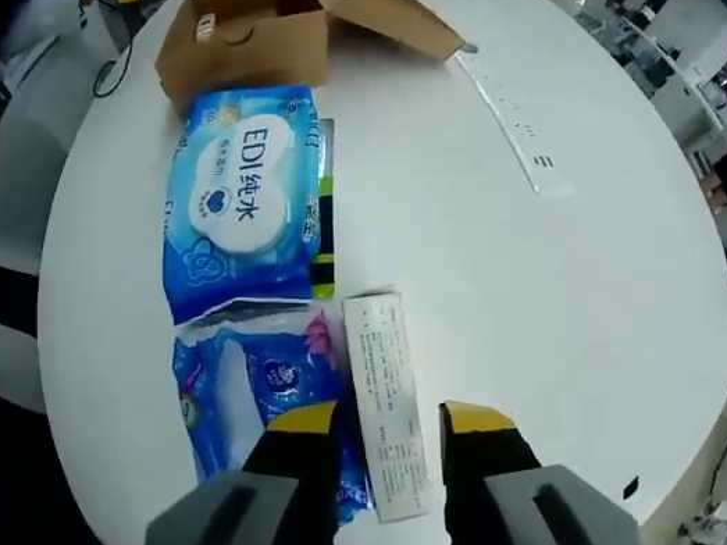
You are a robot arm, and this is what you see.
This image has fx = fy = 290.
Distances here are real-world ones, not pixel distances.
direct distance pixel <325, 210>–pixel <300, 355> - 11.2 centimeters
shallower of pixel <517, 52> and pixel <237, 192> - pixel <237, 192>
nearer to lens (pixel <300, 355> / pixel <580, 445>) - pixel <300, 355>
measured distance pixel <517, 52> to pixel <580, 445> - 52.6 centimeters
